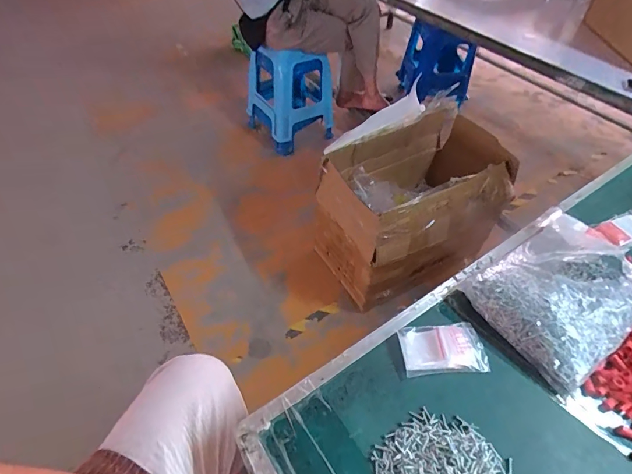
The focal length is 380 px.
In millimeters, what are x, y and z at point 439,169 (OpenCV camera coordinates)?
(510, -280, 1578)

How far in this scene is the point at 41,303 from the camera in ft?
4.570

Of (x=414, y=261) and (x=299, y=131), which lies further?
(x=299, y=131)

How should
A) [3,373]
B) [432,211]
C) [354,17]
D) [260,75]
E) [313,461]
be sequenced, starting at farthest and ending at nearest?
[260,75] > [354,17] > [3,373] > [432,211] > [313,461]

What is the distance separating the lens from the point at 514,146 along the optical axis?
2.218 meters

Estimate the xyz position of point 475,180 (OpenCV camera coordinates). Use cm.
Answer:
(53.2, -18.8, 127.9)

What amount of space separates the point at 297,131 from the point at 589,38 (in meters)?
1.334

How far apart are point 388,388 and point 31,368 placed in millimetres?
1457

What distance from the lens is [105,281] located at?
4.846 ft

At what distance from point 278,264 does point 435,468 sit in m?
1.158

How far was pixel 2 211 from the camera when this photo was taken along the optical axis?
3.968ft

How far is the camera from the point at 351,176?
4.860 feet

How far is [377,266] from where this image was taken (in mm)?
1245

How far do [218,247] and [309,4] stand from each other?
1.120 metres

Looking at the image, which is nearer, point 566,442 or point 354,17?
point 566,442

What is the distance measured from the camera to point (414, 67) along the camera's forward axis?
2.405m

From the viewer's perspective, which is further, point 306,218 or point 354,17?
point 354,17

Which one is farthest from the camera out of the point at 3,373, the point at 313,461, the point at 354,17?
the point at 354,17

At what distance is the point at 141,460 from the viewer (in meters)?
0.478

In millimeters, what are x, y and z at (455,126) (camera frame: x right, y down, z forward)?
(554, -438, 1516)

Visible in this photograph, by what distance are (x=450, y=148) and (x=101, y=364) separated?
5.155ft

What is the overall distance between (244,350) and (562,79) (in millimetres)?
1352

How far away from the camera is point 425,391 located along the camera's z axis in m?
0.512
